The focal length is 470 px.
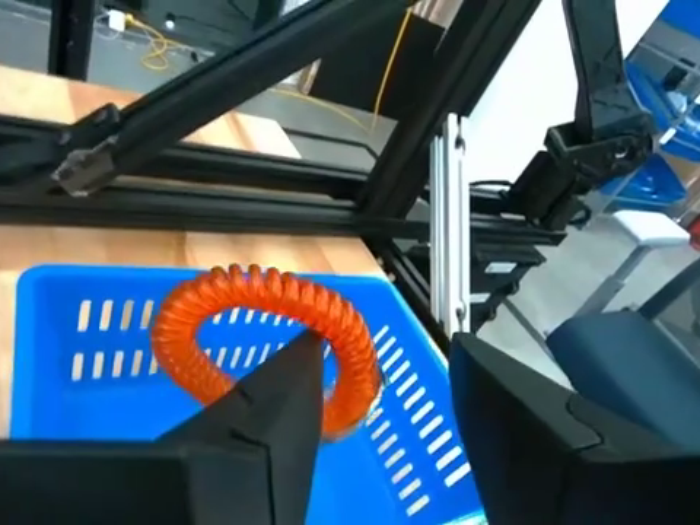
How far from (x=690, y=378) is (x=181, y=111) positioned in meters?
1.31

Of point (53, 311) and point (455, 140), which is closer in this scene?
point (53, 311)

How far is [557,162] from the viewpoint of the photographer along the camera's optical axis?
1.614 feet

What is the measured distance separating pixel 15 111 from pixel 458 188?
12.15 inches

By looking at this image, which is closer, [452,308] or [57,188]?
[57,188]

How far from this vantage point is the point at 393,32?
9.545ft

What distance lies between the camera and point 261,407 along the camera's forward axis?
67 millimetres

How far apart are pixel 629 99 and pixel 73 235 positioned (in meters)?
0.50

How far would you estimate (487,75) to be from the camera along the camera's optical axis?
311mm

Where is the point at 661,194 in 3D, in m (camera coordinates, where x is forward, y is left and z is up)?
(3.232, -2.114, 0.460)

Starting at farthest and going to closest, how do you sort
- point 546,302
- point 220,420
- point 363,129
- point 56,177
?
point 363,129 > point 546,302 > point 56,177 > point 220,420

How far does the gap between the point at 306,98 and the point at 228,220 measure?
3.03 m

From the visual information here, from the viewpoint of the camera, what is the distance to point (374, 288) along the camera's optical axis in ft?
0.76

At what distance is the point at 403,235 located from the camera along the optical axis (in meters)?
0.39

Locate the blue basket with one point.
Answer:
(88, 315)

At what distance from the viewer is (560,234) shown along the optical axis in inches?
21.14

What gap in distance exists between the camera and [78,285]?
16.6 centimetres

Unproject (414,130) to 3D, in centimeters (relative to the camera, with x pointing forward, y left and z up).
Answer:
(33.5, -4.5, 9.3)
